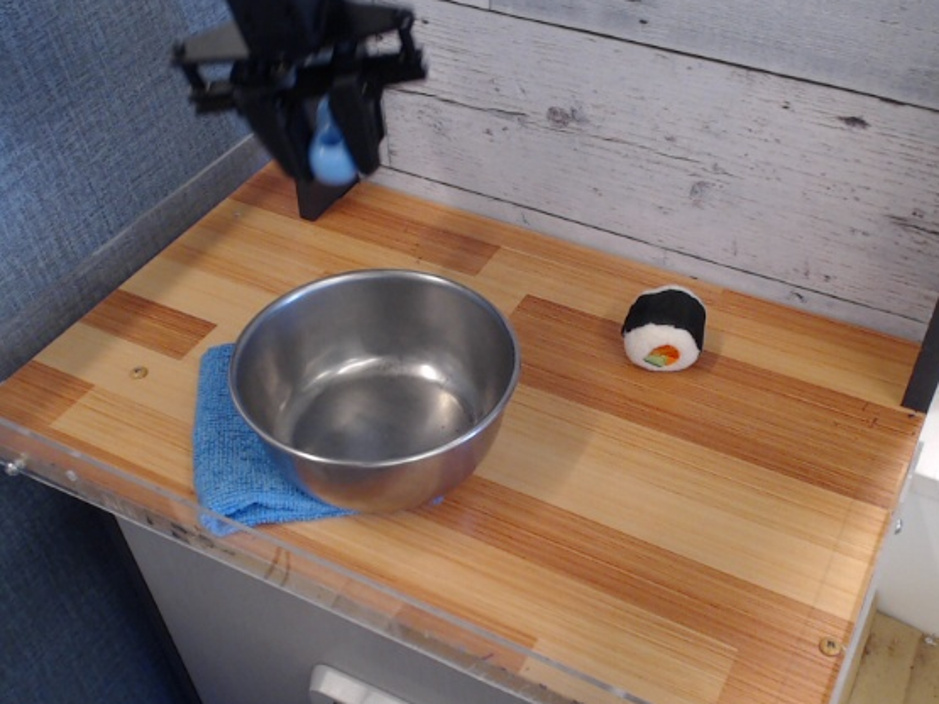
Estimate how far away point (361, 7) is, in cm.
41.2
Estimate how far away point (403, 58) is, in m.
0.42
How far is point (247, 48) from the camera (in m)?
0.40
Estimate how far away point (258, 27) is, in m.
0.40
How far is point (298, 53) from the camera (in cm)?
40.2
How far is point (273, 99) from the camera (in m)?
0.42
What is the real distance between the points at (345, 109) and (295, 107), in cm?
3.8
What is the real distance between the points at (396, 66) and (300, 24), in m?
0.04
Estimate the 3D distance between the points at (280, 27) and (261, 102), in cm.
3.5
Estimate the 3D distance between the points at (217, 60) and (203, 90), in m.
0.02
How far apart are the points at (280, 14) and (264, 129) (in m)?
0.05
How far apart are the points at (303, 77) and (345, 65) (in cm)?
2.0
